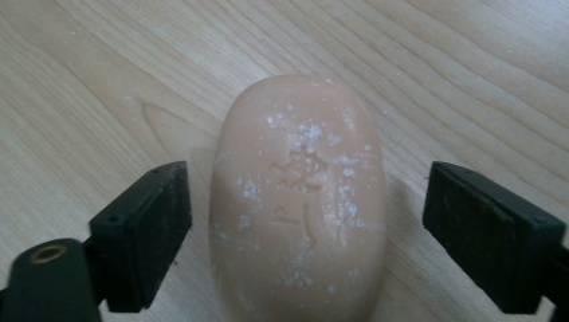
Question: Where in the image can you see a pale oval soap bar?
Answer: 299,201

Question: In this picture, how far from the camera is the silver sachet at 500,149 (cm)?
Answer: No silver sachet in view, so I can't say.

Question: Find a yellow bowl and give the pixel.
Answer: This image doesn't seem to have a yellow bowl in it.

